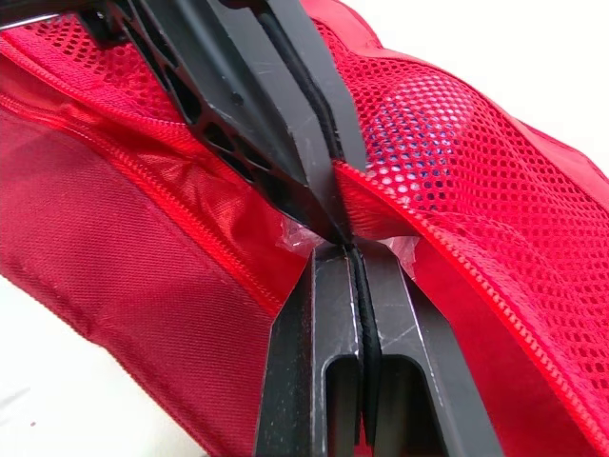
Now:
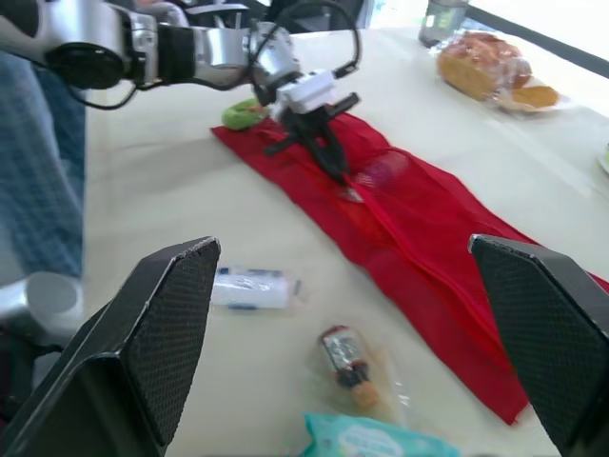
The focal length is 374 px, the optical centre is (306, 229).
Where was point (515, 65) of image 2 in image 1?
out of view
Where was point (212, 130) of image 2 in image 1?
out of view
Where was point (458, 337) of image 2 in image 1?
out of view
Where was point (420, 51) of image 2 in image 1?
out of view
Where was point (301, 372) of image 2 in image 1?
out of view
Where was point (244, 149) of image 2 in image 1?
out of view
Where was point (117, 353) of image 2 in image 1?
on the gripper
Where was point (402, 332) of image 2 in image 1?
out of view
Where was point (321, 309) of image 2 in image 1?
out of view
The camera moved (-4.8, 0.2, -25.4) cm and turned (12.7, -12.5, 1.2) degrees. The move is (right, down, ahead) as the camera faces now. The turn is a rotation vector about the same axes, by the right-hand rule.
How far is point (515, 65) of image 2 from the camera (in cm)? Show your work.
In image 1: out of view, so can't triangulate
Depth ≈ 57.5 cm
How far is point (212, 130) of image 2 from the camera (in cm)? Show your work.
In image 1: out of view, so can't triangulate
Depth ≈ 51.0 cm
